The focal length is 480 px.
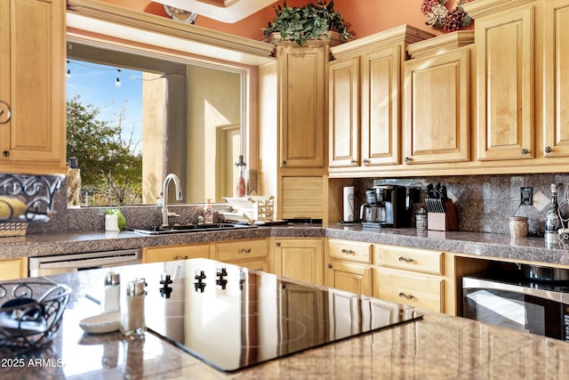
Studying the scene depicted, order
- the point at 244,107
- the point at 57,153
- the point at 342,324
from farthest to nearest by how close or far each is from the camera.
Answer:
1. the point at 244,107
2. the point at 57,153
3. the point at 342,324

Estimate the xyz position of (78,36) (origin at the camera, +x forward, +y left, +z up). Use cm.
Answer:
(354, 153, 114)

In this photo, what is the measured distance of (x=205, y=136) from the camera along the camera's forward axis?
14.1 ft

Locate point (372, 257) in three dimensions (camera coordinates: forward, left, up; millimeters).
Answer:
(3328, -619, -473)

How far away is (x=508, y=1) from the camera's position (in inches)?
115

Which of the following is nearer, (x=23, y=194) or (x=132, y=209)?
(x=23, y=194)

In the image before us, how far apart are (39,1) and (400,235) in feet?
8.88

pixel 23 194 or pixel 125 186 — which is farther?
pixel 125 186

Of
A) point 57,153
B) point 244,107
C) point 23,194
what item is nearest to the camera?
point 23,194

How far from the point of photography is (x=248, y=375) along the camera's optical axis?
0.84 metres

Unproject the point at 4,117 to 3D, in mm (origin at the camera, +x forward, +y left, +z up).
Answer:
(2357, 1391, 362)

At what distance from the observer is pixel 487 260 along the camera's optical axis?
297 centimetres

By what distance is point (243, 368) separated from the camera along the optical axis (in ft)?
2.82

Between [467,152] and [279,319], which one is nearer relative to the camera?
[279,319]

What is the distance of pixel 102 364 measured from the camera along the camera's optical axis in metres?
0.88

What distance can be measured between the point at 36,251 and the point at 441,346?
2387 mm

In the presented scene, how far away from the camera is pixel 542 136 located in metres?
2.78

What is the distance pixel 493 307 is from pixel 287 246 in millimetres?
1567

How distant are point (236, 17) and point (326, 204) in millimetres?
2950

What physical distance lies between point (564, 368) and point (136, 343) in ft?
2.72

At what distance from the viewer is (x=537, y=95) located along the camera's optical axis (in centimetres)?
281

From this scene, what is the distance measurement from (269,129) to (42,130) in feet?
6.36

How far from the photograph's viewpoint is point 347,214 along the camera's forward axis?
4.14 meters
